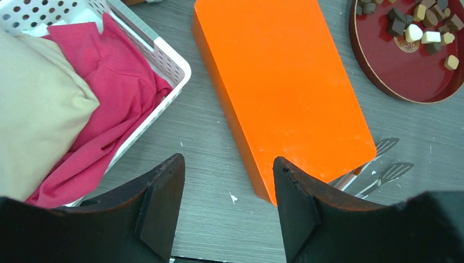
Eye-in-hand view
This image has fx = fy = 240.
How far forward must the end effector still travel before its fingertips draw level with the white basket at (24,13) in inches?
Something like 8.3 inches.
how far is the white basket off the gripper centerline, left or right in inches?
9.8 inches left.
quick check: the orange box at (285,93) left or right of the tool tip
Right, as far as I can tell.
How far must the end effector move forward until its tips are level with the orange box in inches?
7.3 inches along the approach axis.
